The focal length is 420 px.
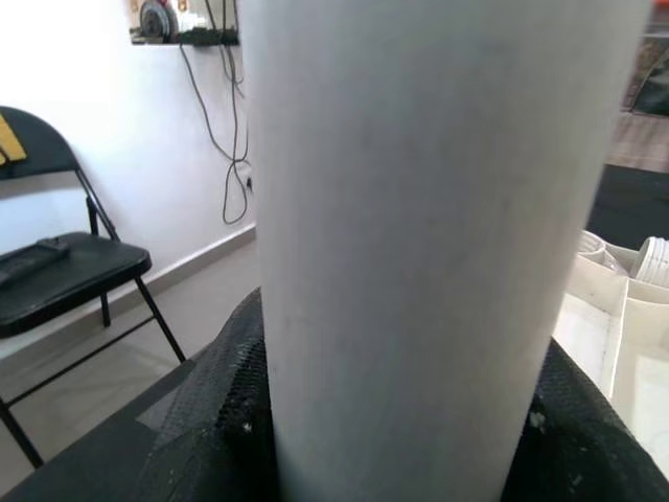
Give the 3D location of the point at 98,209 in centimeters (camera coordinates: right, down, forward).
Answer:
(-59.2, -9.4, 105.3)

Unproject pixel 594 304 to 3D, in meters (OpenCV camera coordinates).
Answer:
(0.192, 0.043, 0.316)

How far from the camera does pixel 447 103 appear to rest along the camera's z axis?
0.043 meters

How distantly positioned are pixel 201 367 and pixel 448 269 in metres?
0.042

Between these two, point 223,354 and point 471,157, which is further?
point 223,354

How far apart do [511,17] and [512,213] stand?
2.0 centimetres

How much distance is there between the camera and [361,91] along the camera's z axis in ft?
0.144

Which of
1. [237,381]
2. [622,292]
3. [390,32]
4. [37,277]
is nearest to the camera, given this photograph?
[390,32]

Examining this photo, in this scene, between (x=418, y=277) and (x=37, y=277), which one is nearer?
(x=418, y=277)

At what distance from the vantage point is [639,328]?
278 mm

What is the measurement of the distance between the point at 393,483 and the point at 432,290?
0.027 metres

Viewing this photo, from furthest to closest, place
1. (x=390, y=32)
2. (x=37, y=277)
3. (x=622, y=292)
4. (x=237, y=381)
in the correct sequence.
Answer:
(x=37, y=277) > (x=622, y=292) > (x=237, y=381) > (x=390, y=32)

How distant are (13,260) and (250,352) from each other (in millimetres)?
1070

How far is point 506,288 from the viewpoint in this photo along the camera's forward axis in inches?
2.05

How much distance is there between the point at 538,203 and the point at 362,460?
3.9 cm

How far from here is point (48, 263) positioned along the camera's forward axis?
0.911 metres

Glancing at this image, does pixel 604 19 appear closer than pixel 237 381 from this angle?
Yes

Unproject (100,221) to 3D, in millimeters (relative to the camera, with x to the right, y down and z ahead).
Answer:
(-629, -70, 1128)

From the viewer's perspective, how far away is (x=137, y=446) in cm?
21.0

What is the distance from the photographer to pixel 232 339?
6.9 centimetres

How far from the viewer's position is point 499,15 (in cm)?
4.0

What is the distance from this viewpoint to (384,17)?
0.041 m
